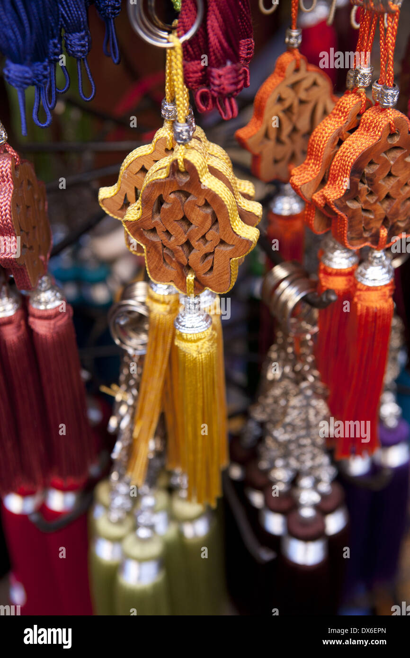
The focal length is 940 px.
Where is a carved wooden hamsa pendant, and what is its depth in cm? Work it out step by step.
Location: (189, 226)
Edge pixels: (157, 163), (222, 292)
Apparent size = √((222 - 157)² + (292 - 163)²) = 144 px
Physical size ≈ 5.9 cm
Distance = focal length × physical size / apparent size = 940 × 5.9 / 144 = 38.5 cm
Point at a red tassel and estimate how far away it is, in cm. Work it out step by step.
Location: (367, 352)
Edge pixels: (357, 453), (377, 252)
Apparent size = √((377 - 357)² + (453 - 252)²) = 202 px
Physical size ≈ 9.6 cm
Distance = focal length × physical size / apparent size = 940 × 9.6 / 202 = 44.7 cm
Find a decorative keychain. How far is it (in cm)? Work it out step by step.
Location: (186, 268)
Edge pixels: (174, 39), (190, 493)
Apparent size = √((190 - 174)² + (493 - 39)²) = 454 px
Physical size ≈ 19.0 cm
Distance = focal length × physical size / apparent size = 940 × 19.0 / 454 = 39.3 cm
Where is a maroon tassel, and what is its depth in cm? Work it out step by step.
Location: (62, 381)
Edge pixels: (46, 275), (75, 480)
Apparent size = √((75 - 46)² + (480 - 275)²) = 207 px
Physical size ≈ 10.1 cm
Distance = focal length × physical size / apparent size = 940 × 10.1 / 207 = 45.9 cm
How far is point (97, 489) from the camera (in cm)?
50.3
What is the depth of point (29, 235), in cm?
41.0
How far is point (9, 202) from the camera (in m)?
0.389
